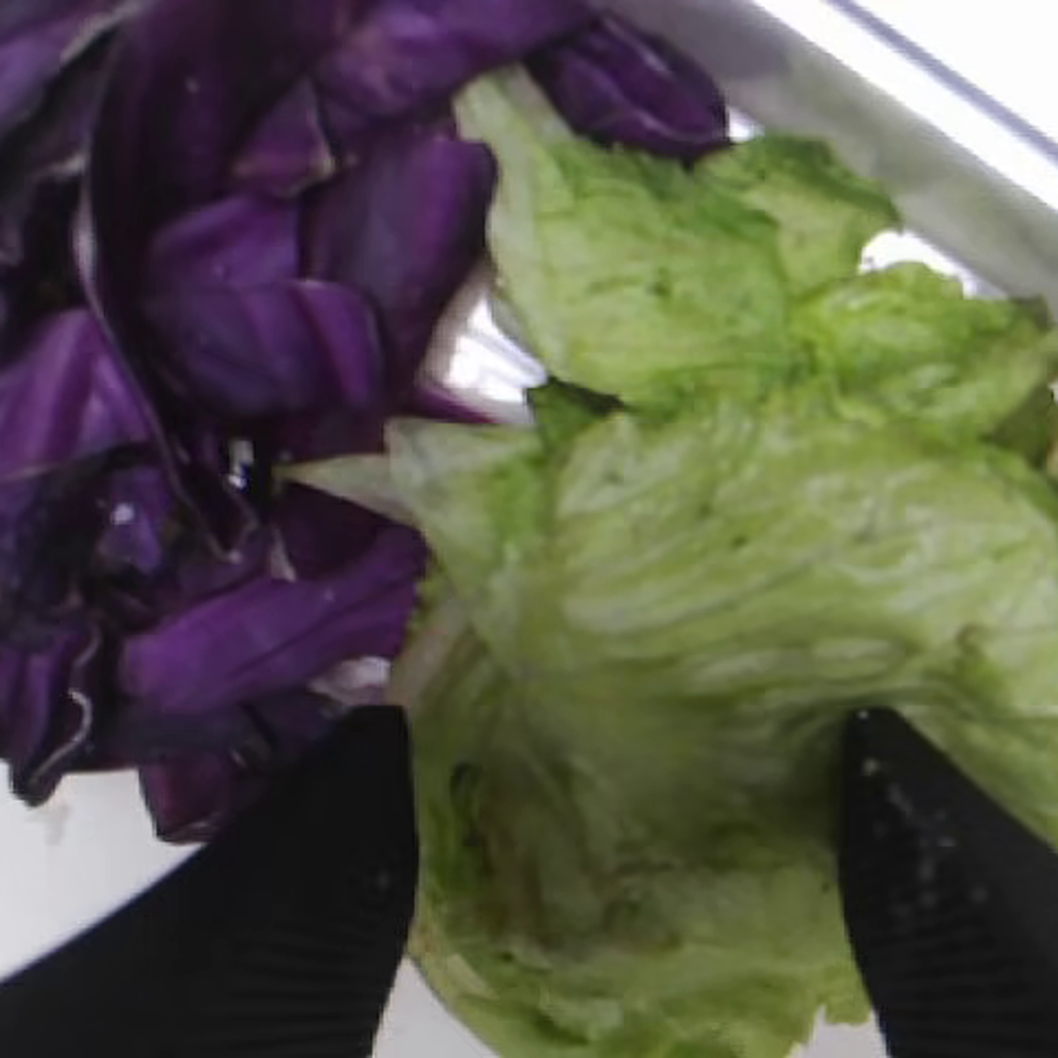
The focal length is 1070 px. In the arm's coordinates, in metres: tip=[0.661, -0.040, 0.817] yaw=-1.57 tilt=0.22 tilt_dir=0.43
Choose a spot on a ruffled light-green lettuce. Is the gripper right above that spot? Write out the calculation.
Ruffled light-green lettuce: at (799, 642)
Spot straight below the gripper: (628, 793)
Offset right in the image ≈ 0.018 m
Offset up in the image ≈ 0.019 m
Image right, in the arm's axes = (cos(yaw), sin(yaw)) = (cos(-1.57), sin(-1.57)) = (0.001, -1.000)
Image up, in the arm's axes = (-sin(yaw), cos(yaw)) = (1.000, 0.001)
Move = offset right × image right + offset up × image up = 0.018 × (0.001, -1.000) + 0.019 × (1.000, 0.001) = (0.019, -0.018) m
Goal = tip + move = (0.661, -0.040) + (0.019, -0.018) = (0.680, -0.058) m
Length of the move = √(0.019² + (-0.018)²) = 0.026 m
Lined up (within 0.02 m)? 0.026 ≥ 0.02, so no
